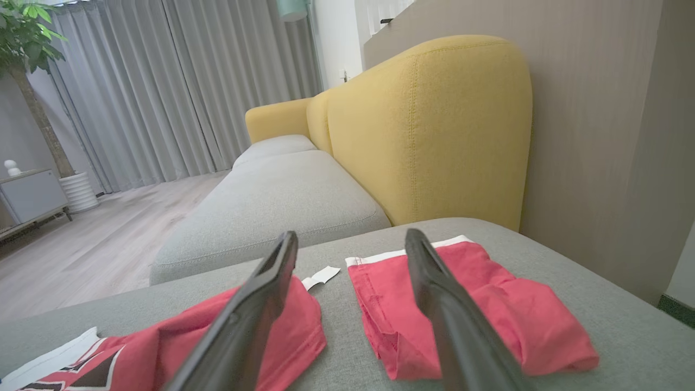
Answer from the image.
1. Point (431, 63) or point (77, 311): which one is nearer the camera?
Point (77, 311), I think.
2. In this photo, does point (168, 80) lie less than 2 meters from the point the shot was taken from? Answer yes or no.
No
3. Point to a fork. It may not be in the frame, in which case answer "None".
None
